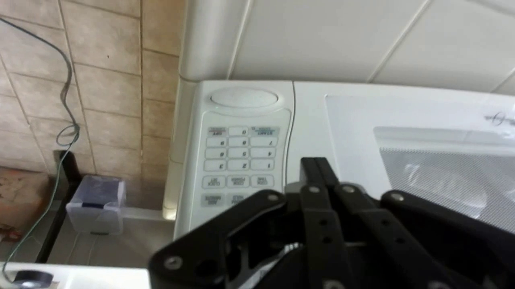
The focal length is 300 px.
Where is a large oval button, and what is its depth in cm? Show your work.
Location: (244, 97)
Endpoints: (210, 97), (277, 97)
Span in the image = 277 - 210 = 67 px
Real span ≈ 6.5 cm
Depth = focal length × real span / span in the image = 300 × 6.5 / 67 = 29.1 cm
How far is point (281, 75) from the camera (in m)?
0.322
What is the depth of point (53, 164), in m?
1.989
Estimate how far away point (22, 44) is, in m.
1.304
